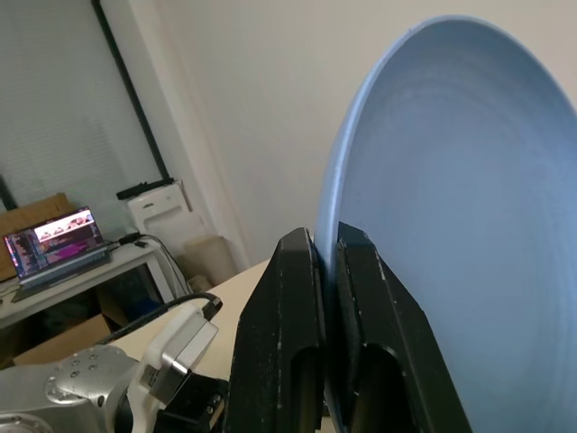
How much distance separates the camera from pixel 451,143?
about 15 cm
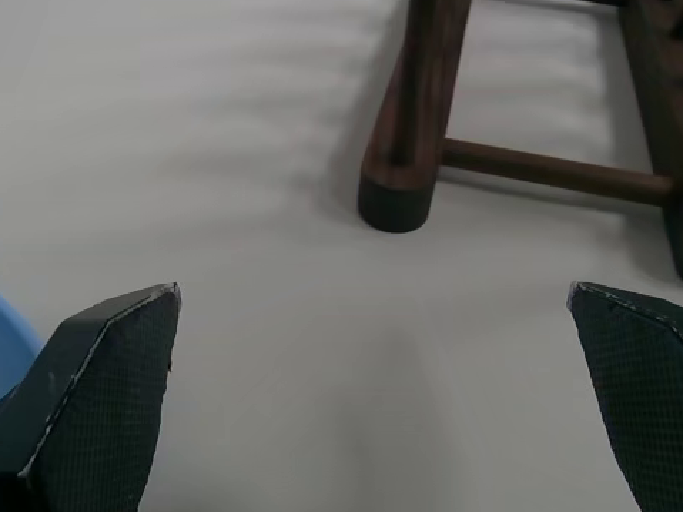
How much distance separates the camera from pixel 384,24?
about 28 cm
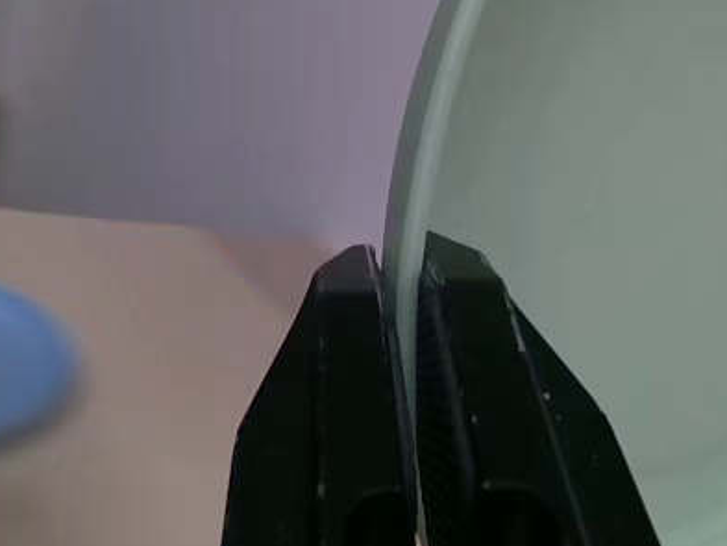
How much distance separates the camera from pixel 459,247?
about 8 cm
